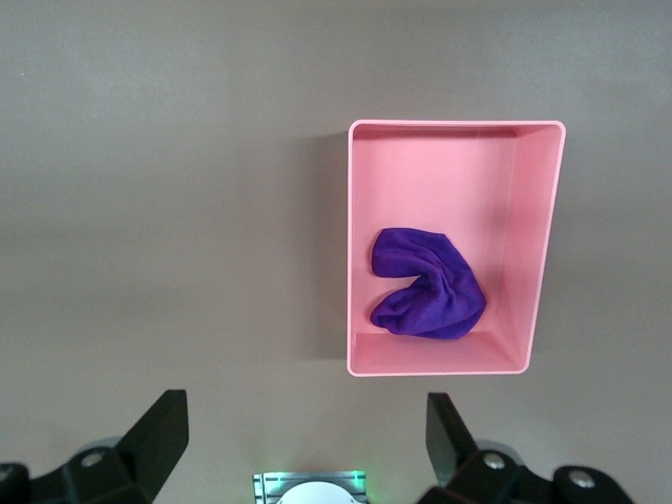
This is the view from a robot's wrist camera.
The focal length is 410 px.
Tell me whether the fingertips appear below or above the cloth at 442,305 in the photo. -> below
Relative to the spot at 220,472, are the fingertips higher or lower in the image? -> higher
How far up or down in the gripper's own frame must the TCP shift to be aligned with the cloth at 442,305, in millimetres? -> down by 54 millimetres
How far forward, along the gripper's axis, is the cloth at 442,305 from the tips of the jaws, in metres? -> about 0.381 metres
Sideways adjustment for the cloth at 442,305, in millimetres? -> right by 155 millimetres
